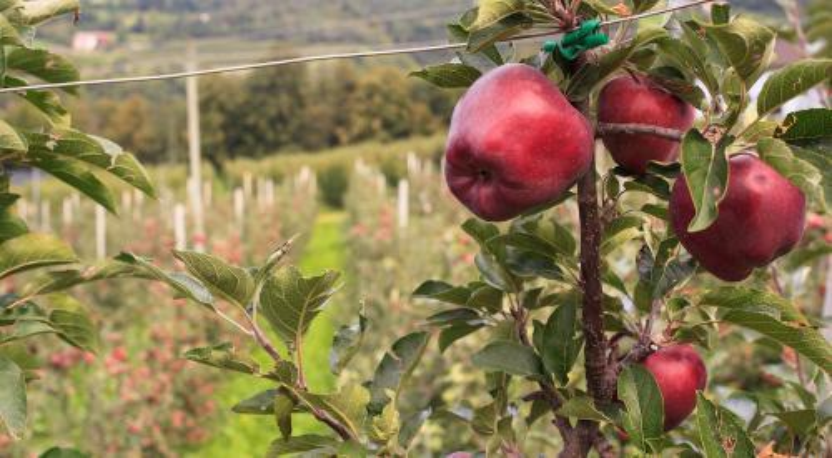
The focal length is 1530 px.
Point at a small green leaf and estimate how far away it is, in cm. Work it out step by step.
Pixel: (704, 177)
Endpoints: (698, 130), (708, 227)
Size in pixels = √((708 − 698)² + (227 − 130)²) = 98 px
True size ≈ 5.3 cm
Distance = focal length × true size / size in pixels = 1530 × 5.3 / 98 = 82.7 cm
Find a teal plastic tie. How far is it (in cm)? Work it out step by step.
Pixel: (579, 40)
Endpoints: (548, 52), (603, 32)
Size in pixels = √((603 − 548)² + (52 − 32)²) = 59 px
True size ≈ 3.3 cm
Distance = focal length × true size / size in pixels = 1530 × 3.3 / 59 = 85.6 cm
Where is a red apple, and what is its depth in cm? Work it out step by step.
Pixel: (515, 144)
Endpoints: (471, 210), (553, 84)
Size in pixels = √((553 − 471)² + (210 − 84)²) = 150 px
True size ≈ 8.5 cm
Distance = focal length × true size / size in pixels = 1530 × 8.5 / 150 = 86.7 cm
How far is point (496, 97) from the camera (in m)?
0.872
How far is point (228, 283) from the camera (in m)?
0.922
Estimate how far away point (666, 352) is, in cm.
98.3
